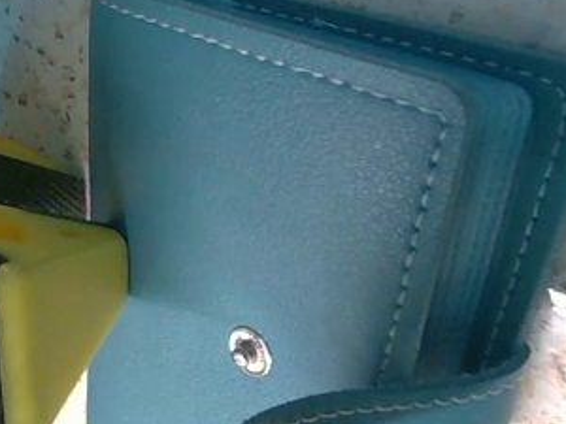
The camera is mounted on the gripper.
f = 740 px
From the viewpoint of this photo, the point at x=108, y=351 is 15 centimeters away.
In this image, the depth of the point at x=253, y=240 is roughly 12 centimeters.
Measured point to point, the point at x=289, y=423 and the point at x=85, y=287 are 4 centimeters apart.
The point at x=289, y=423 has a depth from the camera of 10 centimeters.
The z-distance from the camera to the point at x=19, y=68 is 15 centimeters.
